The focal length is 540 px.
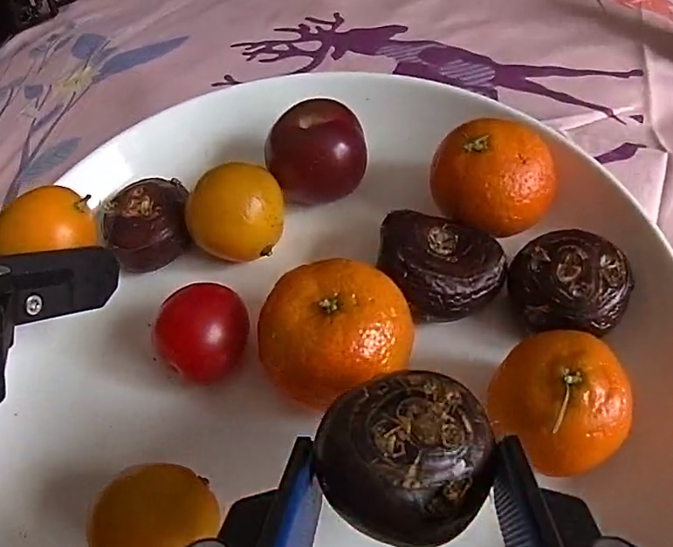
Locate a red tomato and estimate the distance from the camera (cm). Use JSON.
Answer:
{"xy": [199, 332], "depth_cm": 15.7}

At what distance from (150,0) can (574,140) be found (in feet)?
1.205

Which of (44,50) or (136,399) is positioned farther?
(44,50)

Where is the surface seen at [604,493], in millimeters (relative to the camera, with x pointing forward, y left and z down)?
(129, -74, 62)

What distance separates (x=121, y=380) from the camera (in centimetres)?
17.9

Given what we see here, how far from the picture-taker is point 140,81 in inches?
12.00

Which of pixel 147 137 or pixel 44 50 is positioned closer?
pixel 147 137

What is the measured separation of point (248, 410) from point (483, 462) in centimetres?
8.6

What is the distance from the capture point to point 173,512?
120 mm

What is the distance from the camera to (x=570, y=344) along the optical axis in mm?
129

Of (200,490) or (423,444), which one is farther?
(200,490)

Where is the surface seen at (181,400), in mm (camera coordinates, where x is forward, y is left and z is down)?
(172, 53, 41)

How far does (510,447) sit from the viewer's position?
106 millimetres

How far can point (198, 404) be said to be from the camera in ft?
0.559

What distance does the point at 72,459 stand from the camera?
0.162 metres

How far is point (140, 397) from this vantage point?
0.572 ft

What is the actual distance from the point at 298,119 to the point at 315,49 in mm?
133

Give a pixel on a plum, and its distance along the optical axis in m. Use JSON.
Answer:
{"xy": [317, 151], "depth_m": 0.191}

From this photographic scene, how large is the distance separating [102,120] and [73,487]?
0.696 ft

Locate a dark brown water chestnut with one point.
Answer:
[407, 469]
